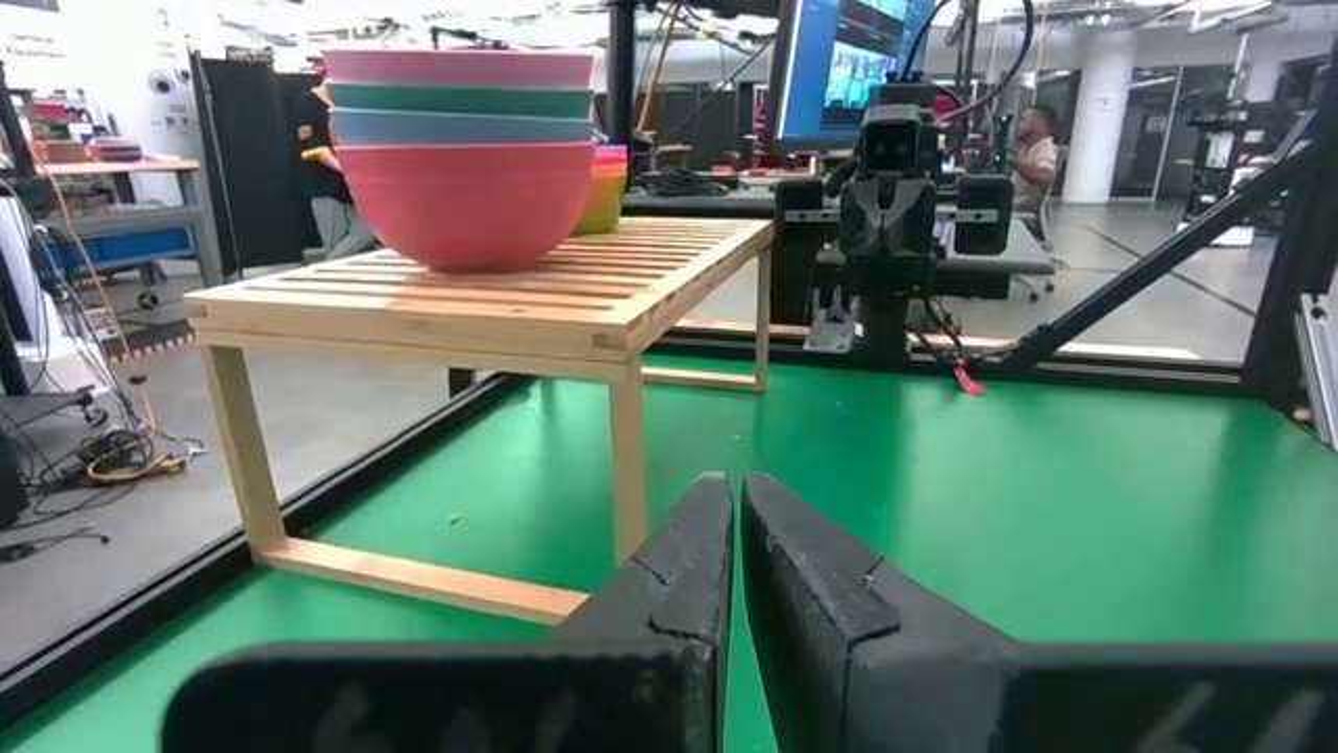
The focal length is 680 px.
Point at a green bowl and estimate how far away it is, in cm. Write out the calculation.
Pixel: (540, 103)
Endpoints: (330, 97), (588, 104)
Size in the image = √((588 − 330)² + (104 − 97)²) = 258 px
Actual size ≈ 13.0 cm
Depth = focal length × actual size ÷ size in the image = 680 × 13.0 ÷ 258 = 34.3 cm
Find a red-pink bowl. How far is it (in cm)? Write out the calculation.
Pixel: (471, 208)
Endpoints: (359, 209), (582, 206)
Size in the image = √((582 − 359)² + (209 − 206)²) = 223 px
Actual size ≈ 12.2 cm
Depth = focal length × actual size ÷ size in the image = 680 × 12.2 ÷ 223 = 37.2 cm
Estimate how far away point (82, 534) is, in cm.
196.7
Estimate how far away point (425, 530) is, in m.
0.453
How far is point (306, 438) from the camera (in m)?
2.614
